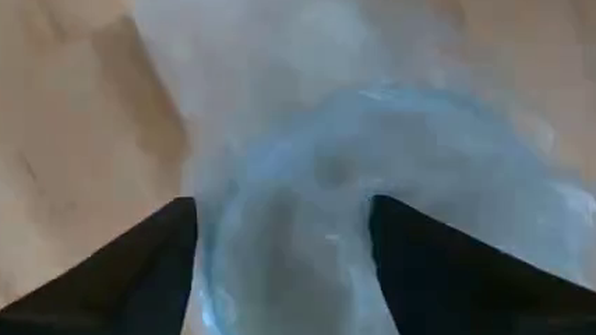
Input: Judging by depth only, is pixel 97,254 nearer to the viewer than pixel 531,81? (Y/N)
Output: Y
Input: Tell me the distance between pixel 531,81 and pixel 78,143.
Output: 21.2 cm
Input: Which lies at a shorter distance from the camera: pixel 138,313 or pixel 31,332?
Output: pixel 31,332
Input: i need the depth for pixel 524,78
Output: 22.2 cm
